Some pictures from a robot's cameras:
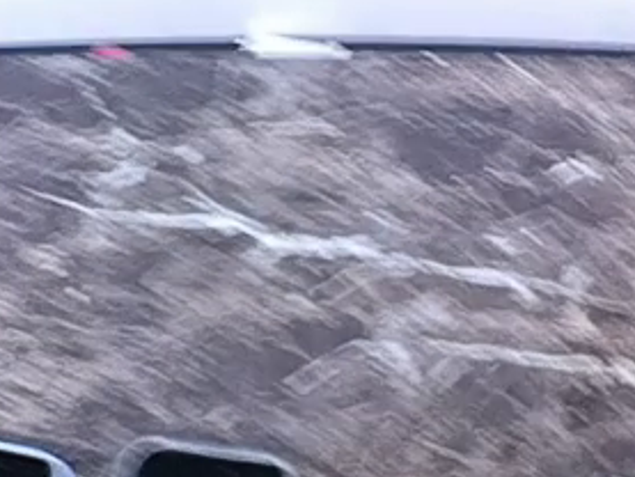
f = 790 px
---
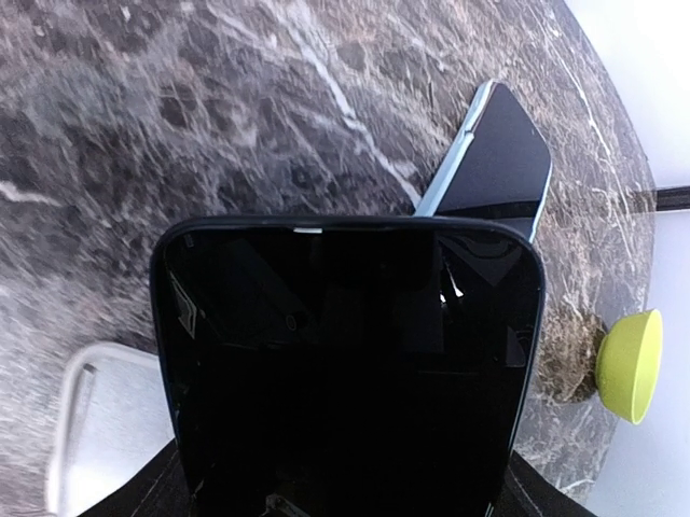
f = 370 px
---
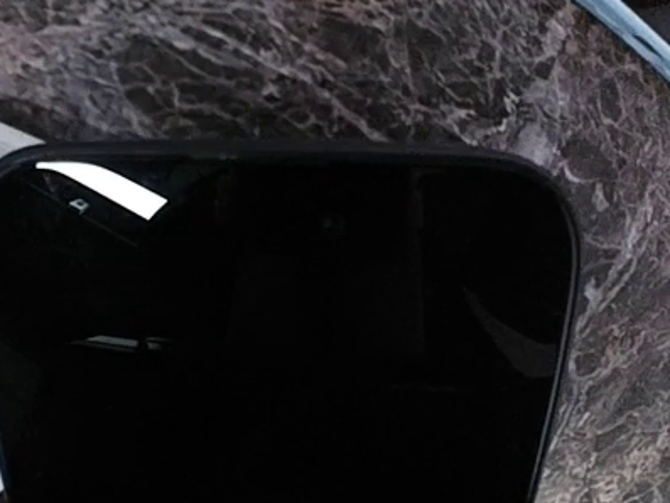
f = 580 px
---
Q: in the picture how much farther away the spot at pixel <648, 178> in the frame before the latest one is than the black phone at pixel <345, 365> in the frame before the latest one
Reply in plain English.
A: The spot at pixel <648, 178> in the frame before the latest one is farther by 35.4cm.
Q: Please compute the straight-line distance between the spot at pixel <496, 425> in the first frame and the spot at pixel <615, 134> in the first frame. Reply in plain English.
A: Looks like 20.0cm.
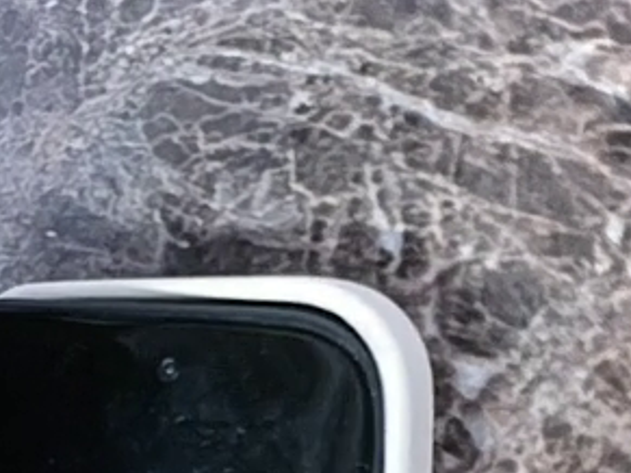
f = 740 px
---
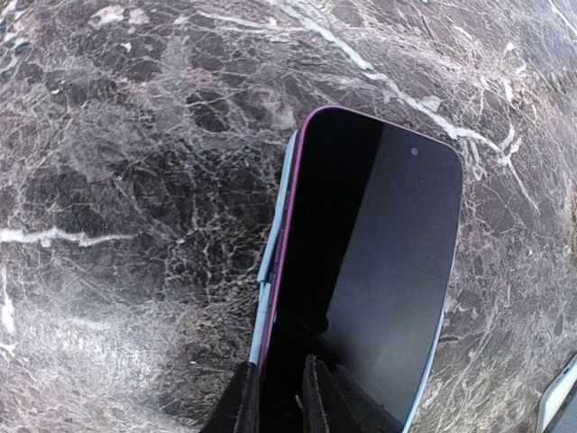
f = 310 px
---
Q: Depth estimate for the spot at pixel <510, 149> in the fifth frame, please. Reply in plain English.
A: I'd say 14.3cm.
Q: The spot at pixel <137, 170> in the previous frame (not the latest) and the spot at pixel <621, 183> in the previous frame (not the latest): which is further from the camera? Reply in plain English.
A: I think the spot at pixel <137, 170> in the previous frame (not the latest).
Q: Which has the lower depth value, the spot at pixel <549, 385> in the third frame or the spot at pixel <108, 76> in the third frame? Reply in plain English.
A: The spot at pixel <549, 385> in the third frame is closer.
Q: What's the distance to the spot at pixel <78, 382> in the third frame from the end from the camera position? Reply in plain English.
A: I'd estimate 6.4cm.
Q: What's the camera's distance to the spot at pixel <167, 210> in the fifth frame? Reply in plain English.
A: I'd estimate 10.6cm.
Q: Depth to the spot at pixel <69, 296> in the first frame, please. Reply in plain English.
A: About 38.6cm.
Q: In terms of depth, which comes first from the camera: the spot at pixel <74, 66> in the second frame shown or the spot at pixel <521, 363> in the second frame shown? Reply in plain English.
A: The spot at pixel <521, 363> in the second frame shown is the nearer one.
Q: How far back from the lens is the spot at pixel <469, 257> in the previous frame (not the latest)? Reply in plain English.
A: Roughly 9.4cm from the viewpoint.
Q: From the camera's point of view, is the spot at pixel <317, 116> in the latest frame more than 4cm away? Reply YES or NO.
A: YES
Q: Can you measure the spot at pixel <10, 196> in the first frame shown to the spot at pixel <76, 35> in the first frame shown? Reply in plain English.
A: The distance is about 15.4cm.
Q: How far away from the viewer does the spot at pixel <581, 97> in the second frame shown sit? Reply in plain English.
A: Approximately 28.6cm.
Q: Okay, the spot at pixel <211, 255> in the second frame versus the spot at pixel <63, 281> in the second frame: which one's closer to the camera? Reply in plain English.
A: That's the spot at pixel <211, 255> in the second frame.
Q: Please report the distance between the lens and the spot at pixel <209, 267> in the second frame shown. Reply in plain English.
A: Somewhere near 6.2cm.
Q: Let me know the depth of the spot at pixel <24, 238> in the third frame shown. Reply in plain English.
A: Its depth is about 5.8cm.
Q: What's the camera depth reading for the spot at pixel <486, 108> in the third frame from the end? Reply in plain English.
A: Depth: 12.1cm.
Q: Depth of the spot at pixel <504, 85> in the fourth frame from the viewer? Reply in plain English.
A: Around 9.4cm.
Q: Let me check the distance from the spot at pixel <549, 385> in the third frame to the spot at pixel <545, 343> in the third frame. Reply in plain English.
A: Approximately 0.6cm.
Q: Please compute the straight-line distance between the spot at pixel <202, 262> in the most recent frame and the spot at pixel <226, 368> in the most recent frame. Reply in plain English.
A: Approximately 4.2cm.
